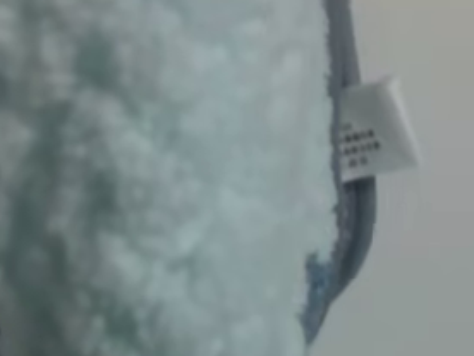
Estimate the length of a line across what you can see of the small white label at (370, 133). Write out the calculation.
Actual size ≈ 2.0 cm
Opposite edges: (358, 85), (381, 173)
Size in the image = sqrt((381 - 358)^2 + (173 - 85)^2) = 91 px
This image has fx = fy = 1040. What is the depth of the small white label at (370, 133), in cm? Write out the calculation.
Depth = focal length * actual size / size in the image = 1040 * 2.0 / 91 = 22.9 cm
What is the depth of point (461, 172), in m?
0.26
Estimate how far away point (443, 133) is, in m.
0.25
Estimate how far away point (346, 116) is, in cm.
21.4
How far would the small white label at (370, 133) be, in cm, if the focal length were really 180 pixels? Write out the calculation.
Depth = focal length * actual size / size in the image = 180 * 2.0 / 91 = 4.0 cm
